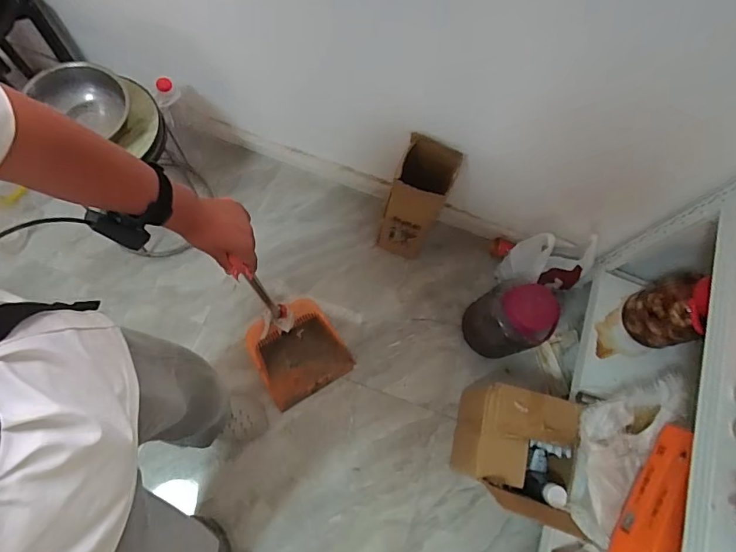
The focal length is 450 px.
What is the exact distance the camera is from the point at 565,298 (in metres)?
1.508

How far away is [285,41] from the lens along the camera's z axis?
41.56 inches

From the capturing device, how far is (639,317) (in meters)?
1.270

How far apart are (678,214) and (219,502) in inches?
55.78

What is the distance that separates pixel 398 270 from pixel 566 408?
649 mm

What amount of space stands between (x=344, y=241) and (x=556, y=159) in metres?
0.707

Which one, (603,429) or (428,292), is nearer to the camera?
(603,429)

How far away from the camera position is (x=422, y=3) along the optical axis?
93.6 cm

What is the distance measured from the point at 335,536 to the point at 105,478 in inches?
38.58

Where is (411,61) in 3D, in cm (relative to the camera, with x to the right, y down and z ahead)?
(10.8, -53.1, 110.6)

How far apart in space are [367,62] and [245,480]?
117.2 cm

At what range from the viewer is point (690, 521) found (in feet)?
2.468

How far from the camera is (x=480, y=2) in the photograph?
3.132 ft

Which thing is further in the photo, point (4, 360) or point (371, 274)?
point (371, 274)

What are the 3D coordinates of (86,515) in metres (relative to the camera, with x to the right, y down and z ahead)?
(-0.270, 0.230, 0.429)

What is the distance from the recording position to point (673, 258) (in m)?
1.351

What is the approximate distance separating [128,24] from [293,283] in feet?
2.763

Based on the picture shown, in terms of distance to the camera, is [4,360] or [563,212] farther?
[563,212]

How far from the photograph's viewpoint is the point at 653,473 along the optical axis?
3.378 ft

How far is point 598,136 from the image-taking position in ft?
4.004

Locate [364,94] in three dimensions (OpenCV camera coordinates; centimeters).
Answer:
(-0.9, -49.4, 121.3)

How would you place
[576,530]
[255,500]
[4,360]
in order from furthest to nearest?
[255,500] > [576,530] > [4,360]

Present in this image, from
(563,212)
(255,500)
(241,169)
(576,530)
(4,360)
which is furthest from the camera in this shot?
(241,169)
